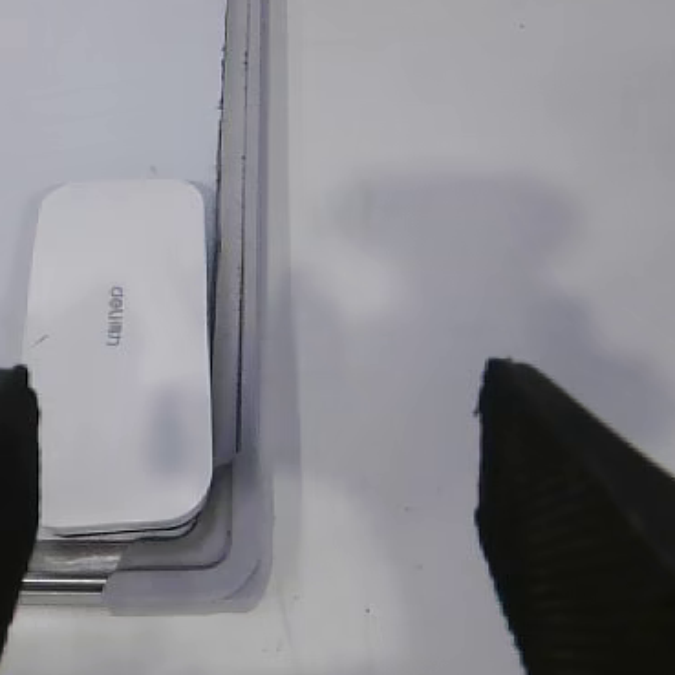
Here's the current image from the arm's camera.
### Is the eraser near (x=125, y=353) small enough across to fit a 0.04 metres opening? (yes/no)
No

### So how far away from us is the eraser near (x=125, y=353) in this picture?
29.1 centimetres

